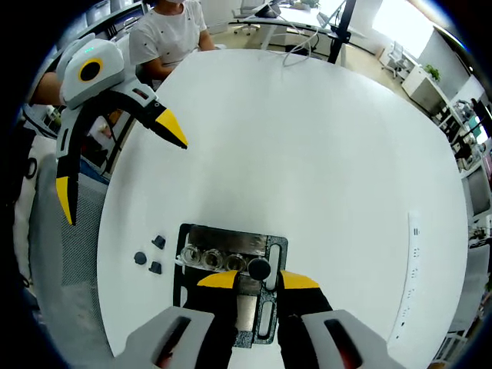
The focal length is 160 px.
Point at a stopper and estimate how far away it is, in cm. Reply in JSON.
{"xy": [259, 269], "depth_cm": 12.7}
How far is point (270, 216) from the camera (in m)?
0.206
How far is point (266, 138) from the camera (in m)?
0.240
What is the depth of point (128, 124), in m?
1.141
